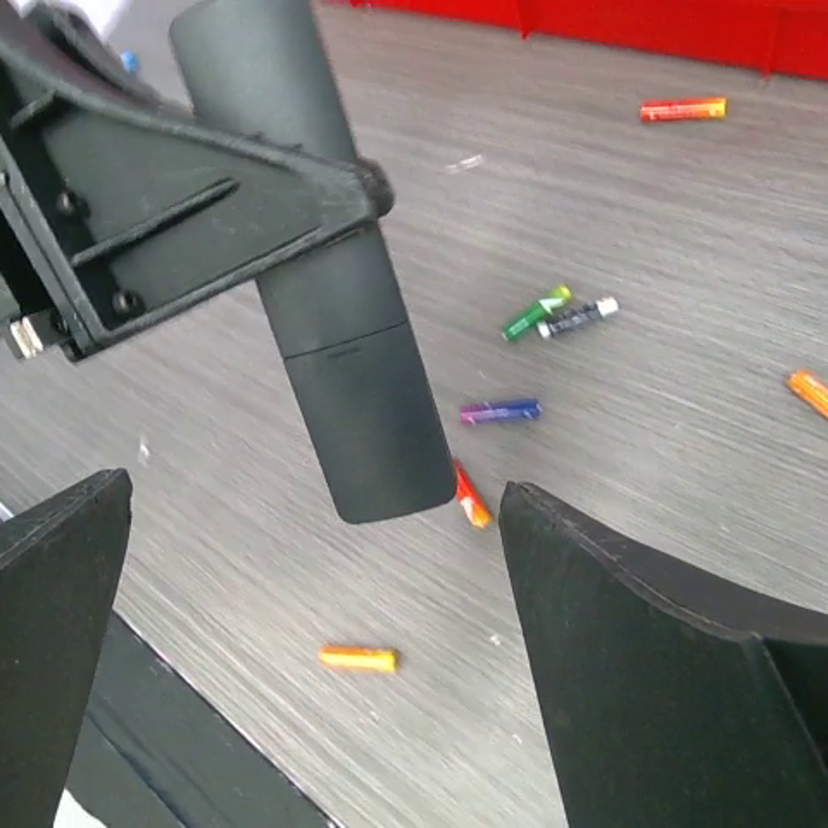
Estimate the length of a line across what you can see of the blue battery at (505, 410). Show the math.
Actual size ~ 4.2 cm
Opposite edges: (461, 414), (540, 408)
Size in the image = sqrt((540 - 461)**2 + (414 - 408)**2) = 79 px
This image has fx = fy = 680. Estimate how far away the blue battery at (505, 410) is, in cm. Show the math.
Distance from the camera = focal length * actual size / size in the image = 680 * 4.2 / 79 = 36.2 cm
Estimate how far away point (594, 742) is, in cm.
9.9
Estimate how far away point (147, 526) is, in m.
0.46
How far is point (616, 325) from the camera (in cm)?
36.5
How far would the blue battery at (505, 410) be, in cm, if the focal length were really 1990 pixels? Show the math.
Distance from the camera = focal length * actual size / size in the image = 1990 * 4.2 / 79 = 105.8 cm
